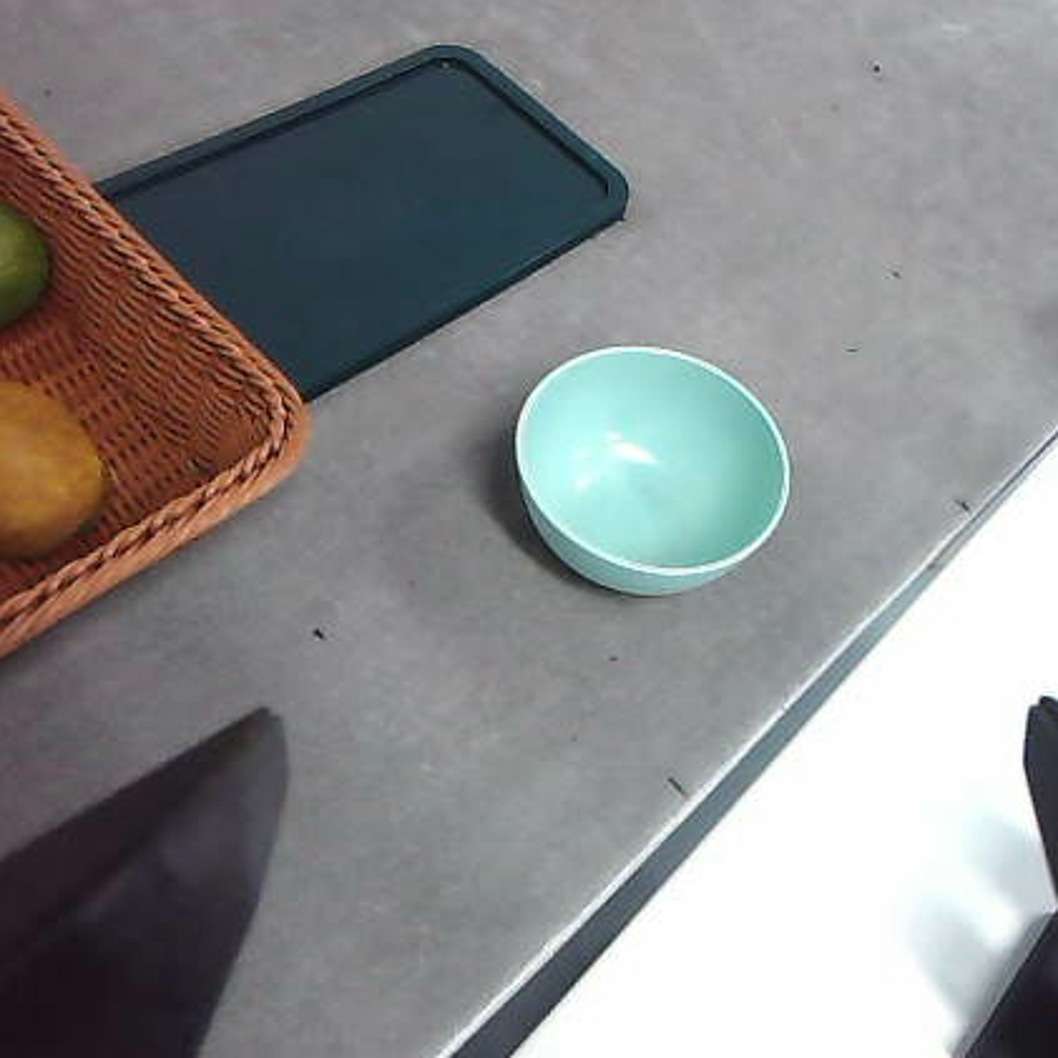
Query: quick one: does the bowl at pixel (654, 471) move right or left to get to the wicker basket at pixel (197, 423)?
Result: left
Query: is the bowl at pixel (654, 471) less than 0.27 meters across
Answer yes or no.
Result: yes
